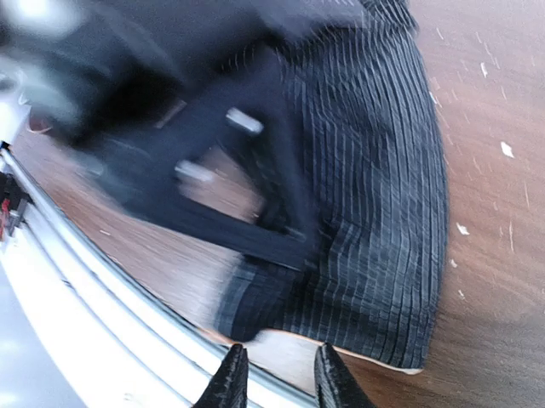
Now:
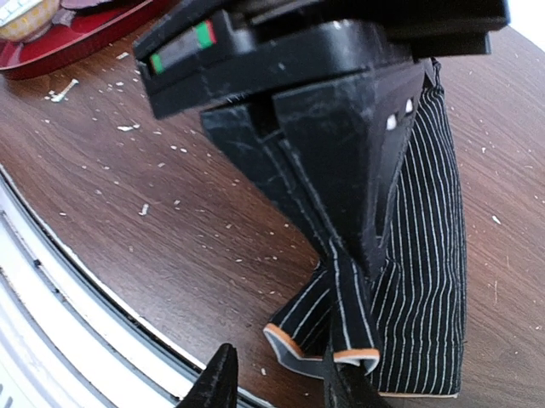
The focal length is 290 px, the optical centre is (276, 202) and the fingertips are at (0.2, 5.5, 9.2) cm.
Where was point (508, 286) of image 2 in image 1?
[530, 231]
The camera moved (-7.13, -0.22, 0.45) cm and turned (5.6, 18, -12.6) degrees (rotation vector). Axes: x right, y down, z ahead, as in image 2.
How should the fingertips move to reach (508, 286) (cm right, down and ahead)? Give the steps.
In image 1: (530, 231)
Lens distortion: too large to triangulate
Estimated depth ≈ 15.6 cm
Right of the camera ≈ 16.8 cm
Down from the camera ≈ 6.1 cm
Offset = (right, down, depth) - fingertips = (16.8, 6.1, 15.6) - (0.2, 5.5, 9.2) = (16.6, 0.6, 6.4) cm
Between the fingers? no
